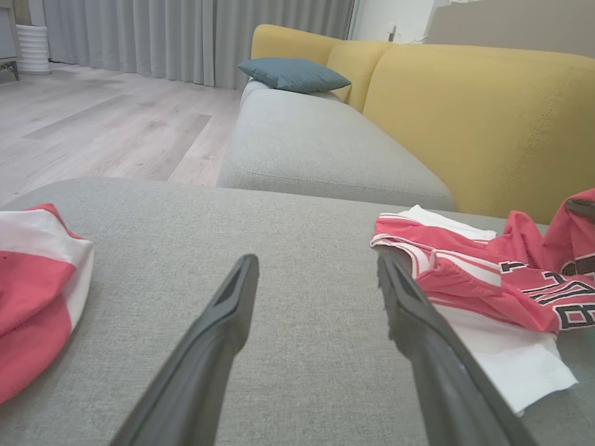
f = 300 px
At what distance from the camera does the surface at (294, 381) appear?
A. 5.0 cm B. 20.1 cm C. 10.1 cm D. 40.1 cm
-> B
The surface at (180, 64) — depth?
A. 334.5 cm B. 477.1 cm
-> A
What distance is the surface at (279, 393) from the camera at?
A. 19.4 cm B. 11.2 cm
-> A
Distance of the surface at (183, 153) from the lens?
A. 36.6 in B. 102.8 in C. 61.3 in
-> C
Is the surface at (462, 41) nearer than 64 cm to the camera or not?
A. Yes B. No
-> B
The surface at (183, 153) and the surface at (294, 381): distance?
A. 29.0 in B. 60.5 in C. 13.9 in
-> B
